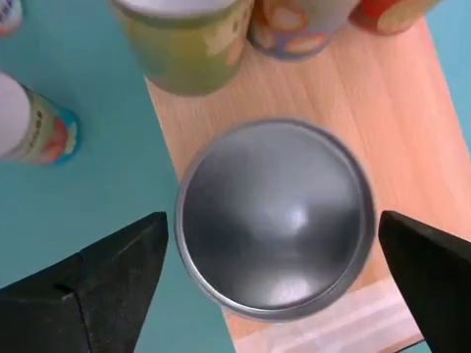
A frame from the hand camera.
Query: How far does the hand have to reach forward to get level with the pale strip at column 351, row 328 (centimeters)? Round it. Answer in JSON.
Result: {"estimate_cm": 6}
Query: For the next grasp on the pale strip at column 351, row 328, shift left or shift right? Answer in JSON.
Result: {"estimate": "right"}
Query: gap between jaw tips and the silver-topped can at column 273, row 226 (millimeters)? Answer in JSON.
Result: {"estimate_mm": 15}
